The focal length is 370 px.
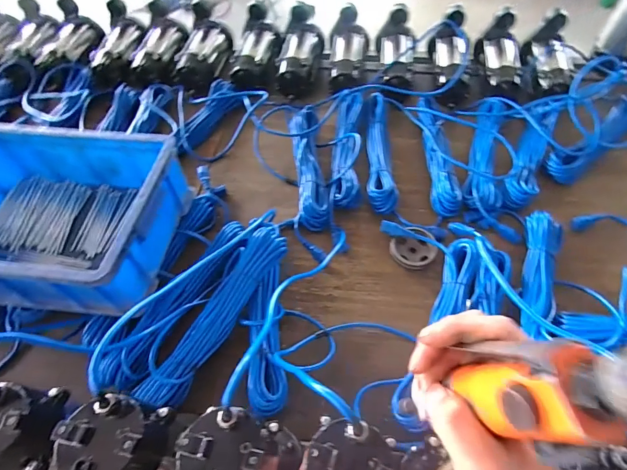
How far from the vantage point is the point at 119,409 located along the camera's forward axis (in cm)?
40.5

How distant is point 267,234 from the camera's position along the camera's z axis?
67.6 centimetres

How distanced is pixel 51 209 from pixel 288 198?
48.8cm

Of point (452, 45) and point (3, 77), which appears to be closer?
point (452, 45)

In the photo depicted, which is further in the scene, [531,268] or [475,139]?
[475,139]

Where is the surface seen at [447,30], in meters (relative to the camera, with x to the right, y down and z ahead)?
(0.384, -0.586, 1.051)

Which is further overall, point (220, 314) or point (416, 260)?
point (416, 260)

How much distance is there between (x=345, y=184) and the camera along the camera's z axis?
80.3 cm

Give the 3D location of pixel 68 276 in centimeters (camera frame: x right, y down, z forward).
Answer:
(-34.1, 5.9, 54.6)

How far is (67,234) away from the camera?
77.2 centimetres

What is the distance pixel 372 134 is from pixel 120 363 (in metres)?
0.713

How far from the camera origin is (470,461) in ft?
0.597

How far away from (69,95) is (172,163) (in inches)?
23.59

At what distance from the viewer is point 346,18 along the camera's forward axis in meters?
1.067

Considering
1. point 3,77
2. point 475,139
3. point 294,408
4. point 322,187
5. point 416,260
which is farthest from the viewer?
point 3,77

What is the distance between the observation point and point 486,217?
0.762 m

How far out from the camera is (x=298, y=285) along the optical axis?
0.746 meters

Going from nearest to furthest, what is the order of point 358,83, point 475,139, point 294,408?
point 294,408
point 475,139
point 358,83

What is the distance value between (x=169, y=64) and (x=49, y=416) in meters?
0.999

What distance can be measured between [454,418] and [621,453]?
27.9 centimetres

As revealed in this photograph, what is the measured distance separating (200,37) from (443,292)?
1.050 meters

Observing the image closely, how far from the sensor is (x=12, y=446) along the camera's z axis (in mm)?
405

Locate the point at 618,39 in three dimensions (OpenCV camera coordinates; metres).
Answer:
(0.843, -0.540, 0.986)
